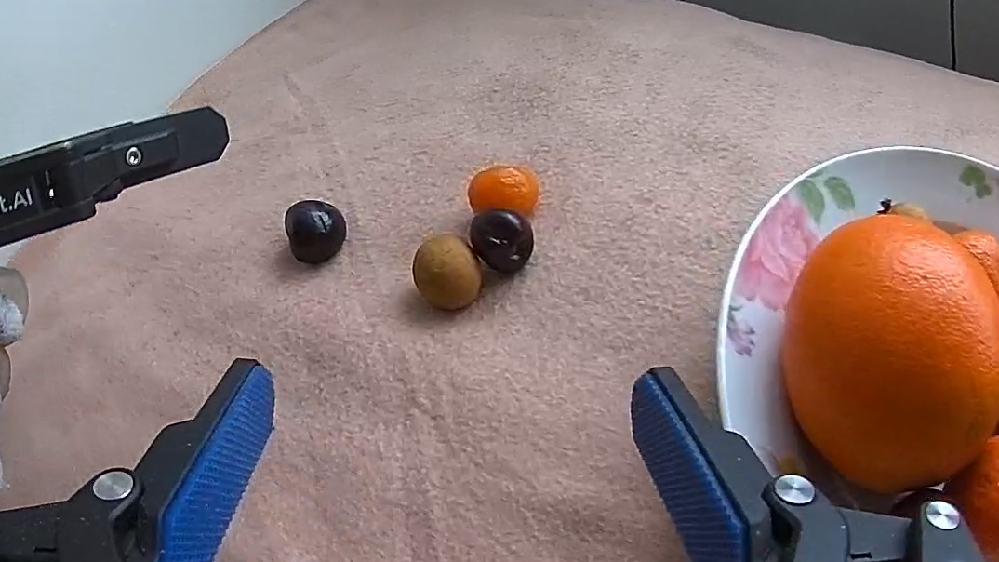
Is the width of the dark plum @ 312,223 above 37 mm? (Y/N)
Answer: N
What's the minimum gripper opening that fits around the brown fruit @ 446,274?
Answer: 24 mm
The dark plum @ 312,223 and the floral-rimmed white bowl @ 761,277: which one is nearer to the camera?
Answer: the floral-rimmed white bowl
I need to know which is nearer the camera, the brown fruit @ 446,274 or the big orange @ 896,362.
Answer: the big orange
